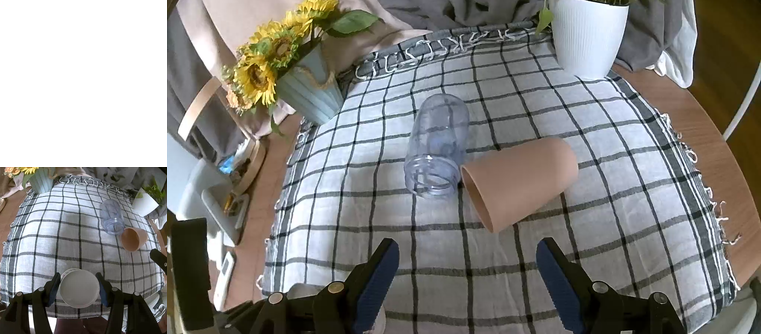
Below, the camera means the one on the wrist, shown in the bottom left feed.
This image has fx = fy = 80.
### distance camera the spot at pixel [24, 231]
about 18.8 centimetres

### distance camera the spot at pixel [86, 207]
about 26.5 centimetres

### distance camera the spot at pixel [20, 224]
about 19.3 centimetres

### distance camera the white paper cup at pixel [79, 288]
about 8.6 centimetres

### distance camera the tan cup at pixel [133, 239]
about 19.8 centimetres

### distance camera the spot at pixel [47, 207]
about 23.4 centimetres

